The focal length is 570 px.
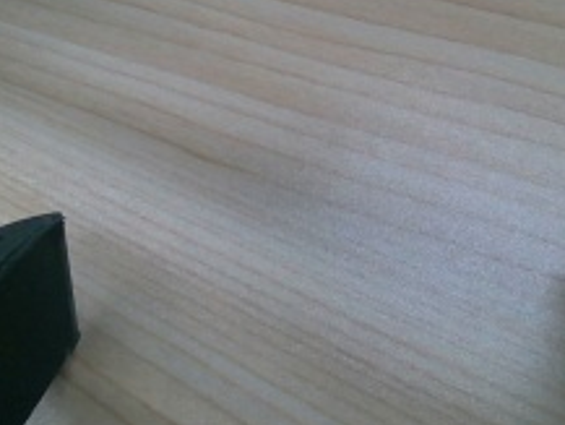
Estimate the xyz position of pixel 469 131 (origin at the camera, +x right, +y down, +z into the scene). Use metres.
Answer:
(0.037, -0.016, 0.112)

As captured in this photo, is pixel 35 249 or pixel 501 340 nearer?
pixel 35 249

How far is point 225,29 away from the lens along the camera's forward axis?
0.407 ft

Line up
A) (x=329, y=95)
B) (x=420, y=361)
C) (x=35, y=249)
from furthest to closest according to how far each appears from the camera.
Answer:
(x=329, y=95) → (x=420, y=361) → (x=35, y=249)

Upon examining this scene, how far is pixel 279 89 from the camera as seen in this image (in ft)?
0.38

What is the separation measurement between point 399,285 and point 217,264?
3.2cm

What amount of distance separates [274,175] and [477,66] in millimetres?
50

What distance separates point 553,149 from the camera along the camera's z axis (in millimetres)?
109

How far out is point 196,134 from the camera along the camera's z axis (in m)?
0.11

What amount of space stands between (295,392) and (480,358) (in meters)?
0.03

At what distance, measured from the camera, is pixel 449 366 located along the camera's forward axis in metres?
0.09

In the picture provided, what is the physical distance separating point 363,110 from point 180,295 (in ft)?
0.17

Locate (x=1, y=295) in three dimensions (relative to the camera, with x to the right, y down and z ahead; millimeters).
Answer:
(-33, 10, 66)

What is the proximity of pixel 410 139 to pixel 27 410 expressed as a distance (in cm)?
8.0

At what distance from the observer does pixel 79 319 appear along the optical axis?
0.10 metres

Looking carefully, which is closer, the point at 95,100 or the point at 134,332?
the point at 134,332

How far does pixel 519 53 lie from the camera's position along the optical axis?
0.391 feet

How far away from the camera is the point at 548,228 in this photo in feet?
0.34

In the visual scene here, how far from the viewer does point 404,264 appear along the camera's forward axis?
101 mm

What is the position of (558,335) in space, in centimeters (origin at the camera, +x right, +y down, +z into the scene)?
(4.6, 2.1, 9.5)

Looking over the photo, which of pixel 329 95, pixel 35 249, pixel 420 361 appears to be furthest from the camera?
pixel 329 95

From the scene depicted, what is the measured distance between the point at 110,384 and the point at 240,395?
2.1 centimetres

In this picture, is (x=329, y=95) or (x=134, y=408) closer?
(x=134, y=408)
